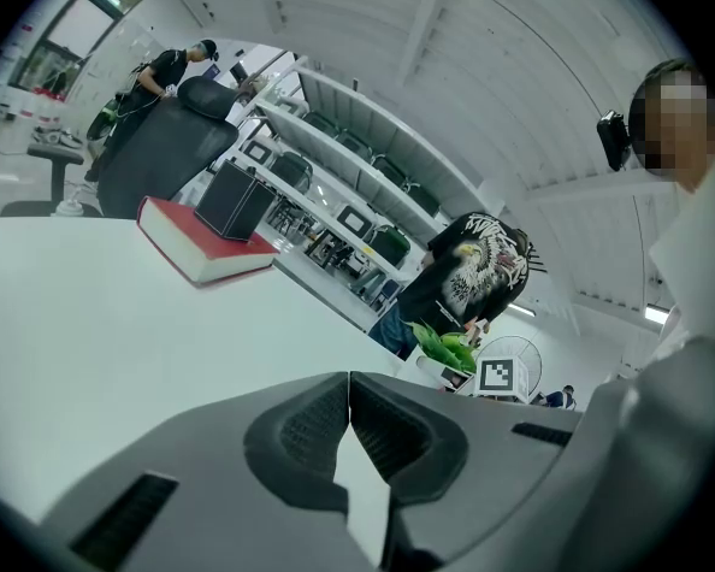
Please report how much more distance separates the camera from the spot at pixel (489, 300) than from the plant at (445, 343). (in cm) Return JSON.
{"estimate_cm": 37.6}
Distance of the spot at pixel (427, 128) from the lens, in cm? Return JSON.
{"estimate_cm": 171.2}
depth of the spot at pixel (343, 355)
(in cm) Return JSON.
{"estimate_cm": 36.5}
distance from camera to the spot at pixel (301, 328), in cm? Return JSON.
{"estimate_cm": 33.6}
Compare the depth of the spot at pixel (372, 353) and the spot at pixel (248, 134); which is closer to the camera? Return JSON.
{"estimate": "spot at pixel (372, 353)"}
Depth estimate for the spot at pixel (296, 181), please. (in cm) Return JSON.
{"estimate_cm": 120.2}
